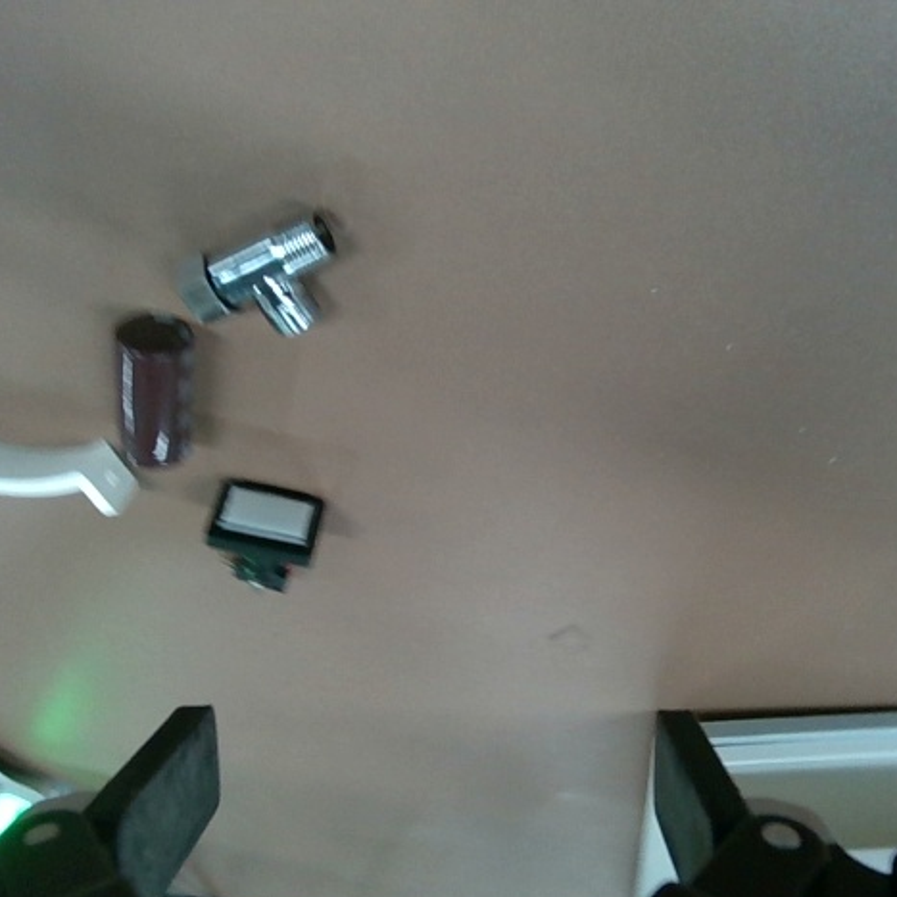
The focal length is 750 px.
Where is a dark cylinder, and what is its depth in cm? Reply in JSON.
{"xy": [156, 390], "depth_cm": 29.2}
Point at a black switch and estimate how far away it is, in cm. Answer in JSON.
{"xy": [267, 521], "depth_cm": 34.3}
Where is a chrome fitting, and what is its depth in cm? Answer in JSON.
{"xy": [271, 271], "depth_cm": 26.5}
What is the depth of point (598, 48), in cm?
23.4
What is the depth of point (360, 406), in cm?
32.5
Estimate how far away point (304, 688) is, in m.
0.47
